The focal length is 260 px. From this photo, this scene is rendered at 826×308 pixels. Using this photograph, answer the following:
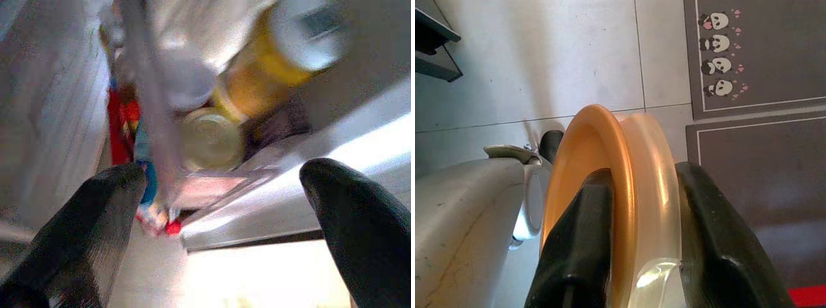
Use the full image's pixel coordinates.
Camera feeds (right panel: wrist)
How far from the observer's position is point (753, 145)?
63.6 centimetres

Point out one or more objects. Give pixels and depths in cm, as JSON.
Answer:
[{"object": "orange lid", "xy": [621, 192], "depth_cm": 7.9}]

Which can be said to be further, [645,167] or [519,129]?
[519,129]

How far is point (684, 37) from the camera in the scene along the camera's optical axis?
59.9 centimetres

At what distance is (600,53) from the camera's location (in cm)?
59.2

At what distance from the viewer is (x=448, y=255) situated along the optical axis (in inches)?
5.15

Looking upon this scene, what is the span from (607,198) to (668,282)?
6.8 centimetres

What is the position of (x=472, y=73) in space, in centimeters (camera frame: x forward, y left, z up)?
(56.8, 32.3, 17.0)

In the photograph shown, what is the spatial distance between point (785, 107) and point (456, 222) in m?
0.70

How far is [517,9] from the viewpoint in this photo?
21.95 inches

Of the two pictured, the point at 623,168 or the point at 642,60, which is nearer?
the point at 623,168

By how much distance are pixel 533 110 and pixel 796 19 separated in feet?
2.09

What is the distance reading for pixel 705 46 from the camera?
1.976 feet

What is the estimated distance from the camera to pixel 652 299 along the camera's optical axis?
0.08 meters

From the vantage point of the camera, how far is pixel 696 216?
6.7 cm

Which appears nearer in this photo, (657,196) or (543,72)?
(657,196)

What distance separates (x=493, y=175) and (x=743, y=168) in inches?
23.56

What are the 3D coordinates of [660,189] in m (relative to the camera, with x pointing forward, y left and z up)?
(0.079, -0.012, -0.012)
